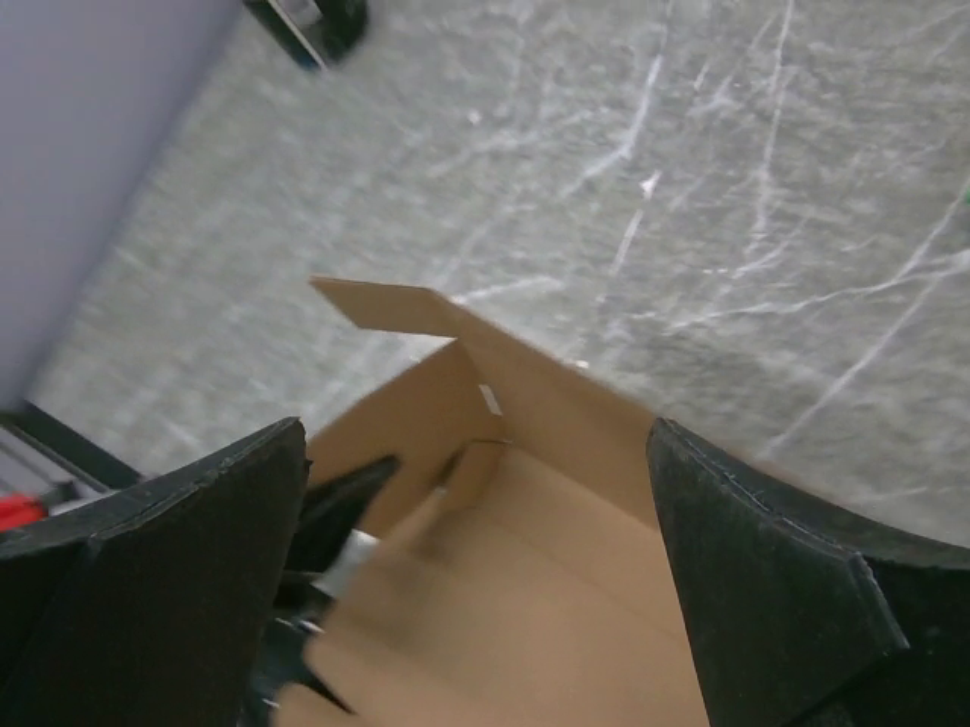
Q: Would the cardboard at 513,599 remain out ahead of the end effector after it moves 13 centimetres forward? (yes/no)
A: No.
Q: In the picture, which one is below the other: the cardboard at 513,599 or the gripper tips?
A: The cardboard at 513,599.
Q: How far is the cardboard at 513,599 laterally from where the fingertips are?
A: Right 0.017 metres.
